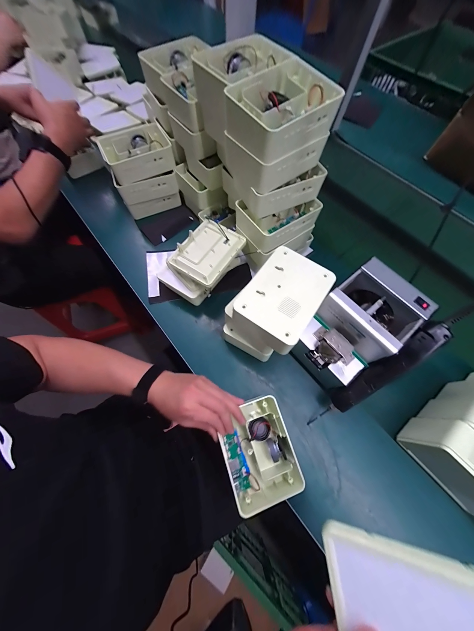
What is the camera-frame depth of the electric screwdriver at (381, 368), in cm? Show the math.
Edge pixels: (307, 423), (449, 327)
Real span across the line of sight ≈ 28.1 cm
Apparent span = √((449 − 307)² + (423 − 327)²) = 171 px
Focal length ≈ 210 px
Distance from the camera = focal length × real span / apparent span = 210 × 28.1 / 171 = 34.5 cm
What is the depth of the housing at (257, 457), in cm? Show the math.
Edge pixels: (240, 404), (276, 504)
Real span across the line of sight ≈ 17.3 cm
Apparent span = √((276 − 240)² + (504 − 404)²) = 106 px
Distance from the camera = focal length × real span / apparent span = 210 × 17.3 / 106 = 34.3 cm
